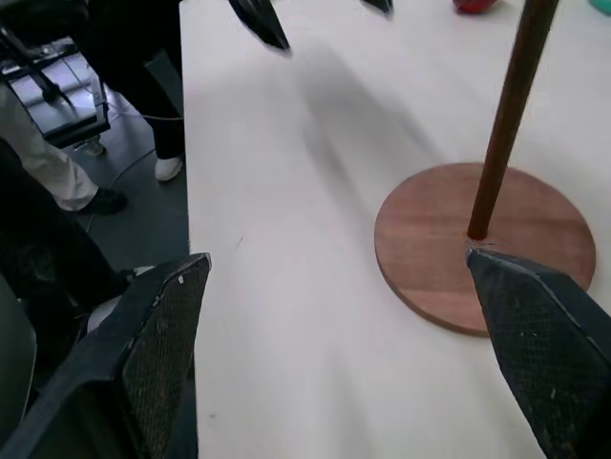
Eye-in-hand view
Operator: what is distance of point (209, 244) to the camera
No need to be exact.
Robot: 31 cm
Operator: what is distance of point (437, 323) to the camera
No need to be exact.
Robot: 24 cm
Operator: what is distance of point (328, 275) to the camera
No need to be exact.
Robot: 27 cm
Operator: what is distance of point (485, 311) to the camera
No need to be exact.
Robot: 9 cm
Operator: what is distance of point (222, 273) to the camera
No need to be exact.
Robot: 29 cm
